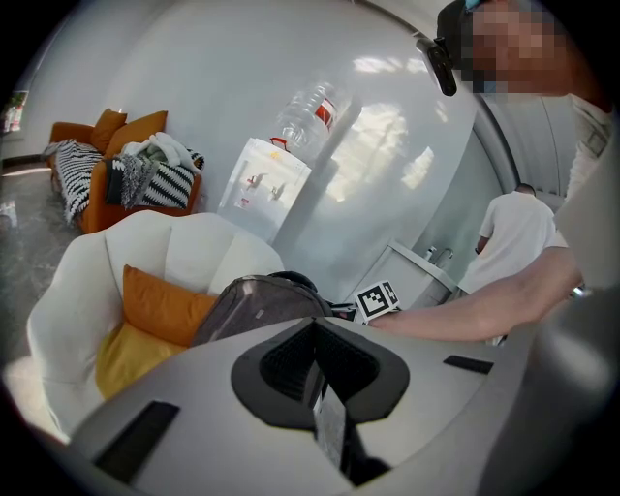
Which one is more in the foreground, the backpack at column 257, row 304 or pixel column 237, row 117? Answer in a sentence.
From the camera's viewpoint, the closer of the backpack at column 257, row 304 and pixel column 237, row 117 is the backpack at column 257, row 304.
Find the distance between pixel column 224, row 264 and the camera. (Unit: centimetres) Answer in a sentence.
In this image, the depth of pixel column 224, row 264 is roughly 45.5cm.
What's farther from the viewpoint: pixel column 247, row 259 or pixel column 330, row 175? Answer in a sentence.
Between pixel column 330, row 175 and pixel column 247, row 259, the one that lies farther from the camera is pixel column 330, row 175.
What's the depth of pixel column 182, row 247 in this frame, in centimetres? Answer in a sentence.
In camera coordinates, pixel column 182, row 247 has a depth of 40.4cm.
